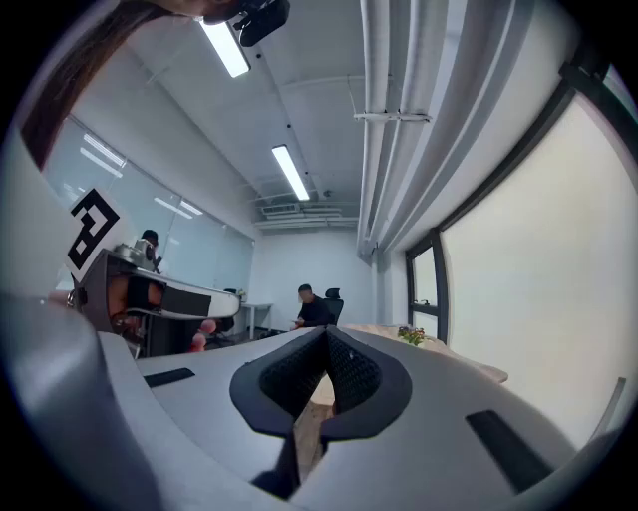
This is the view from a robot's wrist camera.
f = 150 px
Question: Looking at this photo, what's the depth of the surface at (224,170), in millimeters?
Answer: About 2568 mm.

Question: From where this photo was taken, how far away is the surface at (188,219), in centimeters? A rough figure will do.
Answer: About 197 cm.

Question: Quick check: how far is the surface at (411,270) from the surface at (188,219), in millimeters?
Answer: About 3702 mm.

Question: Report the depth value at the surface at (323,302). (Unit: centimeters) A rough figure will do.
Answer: About 210 cm.

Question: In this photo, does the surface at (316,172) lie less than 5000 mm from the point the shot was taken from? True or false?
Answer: True.

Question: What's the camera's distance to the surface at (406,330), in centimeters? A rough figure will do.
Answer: About 82 cm.

